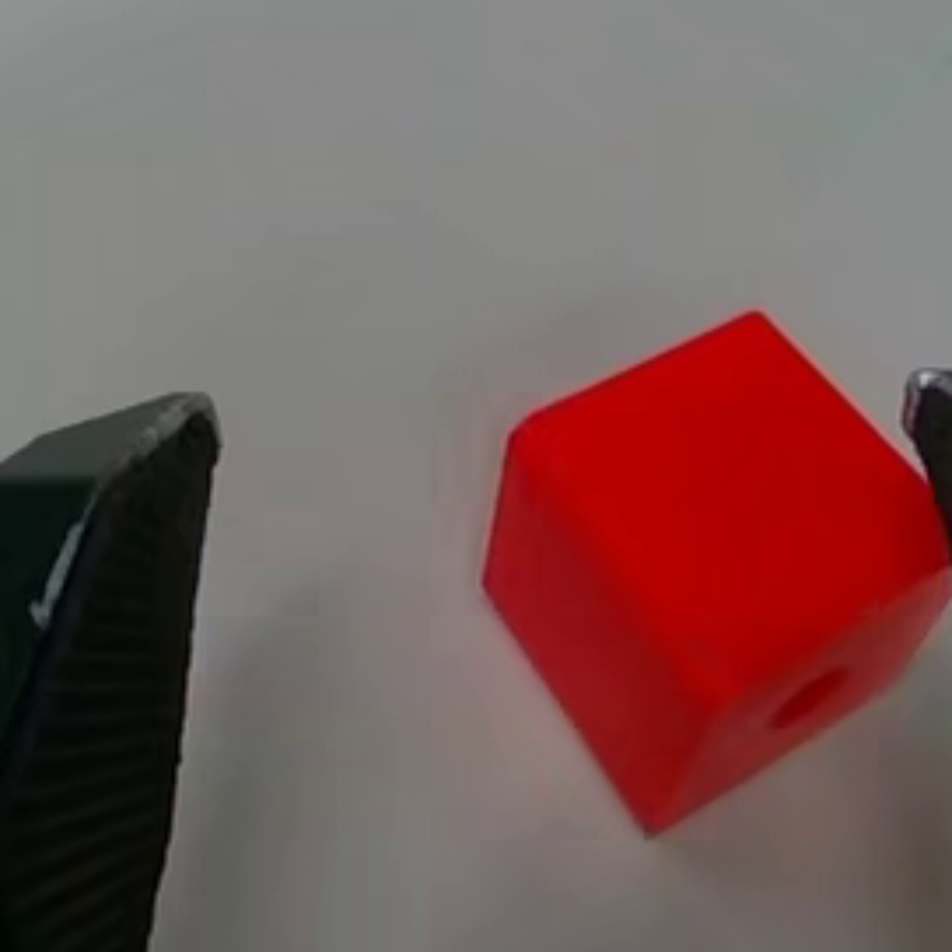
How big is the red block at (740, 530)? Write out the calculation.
Real size ≈ 3.6 cm
Edge pixels: (532, 669), (885, 434)
Size in the image = √((885 − 532)² + (669 − 434)²) = 424 px
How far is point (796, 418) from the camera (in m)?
0.107
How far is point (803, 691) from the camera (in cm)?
10.2
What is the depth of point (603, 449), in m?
0.105
